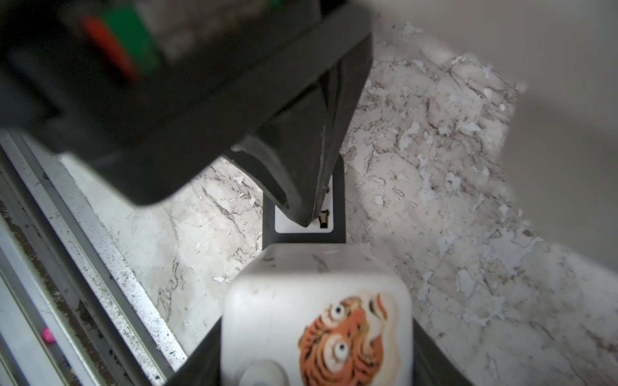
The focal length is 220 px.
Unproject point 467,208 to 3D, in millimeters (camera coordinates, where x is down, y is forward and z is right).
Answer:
(11, 153, 111)

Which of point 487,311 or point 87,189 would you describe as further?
point 87,189

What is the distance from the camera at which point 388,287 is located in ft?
0.204

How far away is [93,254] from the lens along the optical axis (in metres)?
0.181

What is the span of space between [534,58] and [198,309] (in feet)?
0.989

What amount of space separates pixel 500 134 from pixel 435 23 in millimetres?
93

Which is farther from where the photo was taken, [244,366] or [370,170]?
[370,170]

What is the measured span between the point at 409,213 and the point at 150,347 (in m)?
0.215

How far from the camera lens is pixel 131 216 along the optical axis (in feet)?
0.536

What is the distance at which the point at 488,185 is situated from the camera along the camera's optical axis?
0.153m

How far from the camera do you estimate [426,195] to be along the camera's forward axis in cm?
15.5

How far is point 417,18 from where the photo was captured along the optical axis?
0.169m

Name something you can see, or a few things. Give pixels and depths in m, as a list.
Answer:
- plug (314, 317): 0.059 m

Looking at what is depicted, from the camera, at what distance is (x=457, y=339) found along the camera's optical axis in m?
0.145

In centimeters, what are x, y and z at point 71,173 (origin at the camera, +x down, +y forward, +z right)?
(-1.3, 17.1, -19.0)

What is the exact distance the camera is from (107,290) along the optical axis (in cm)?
17.6

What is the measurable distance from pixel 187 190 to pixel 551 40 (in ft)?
0.963

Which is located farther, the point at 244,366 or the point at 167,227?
the point at 167,227
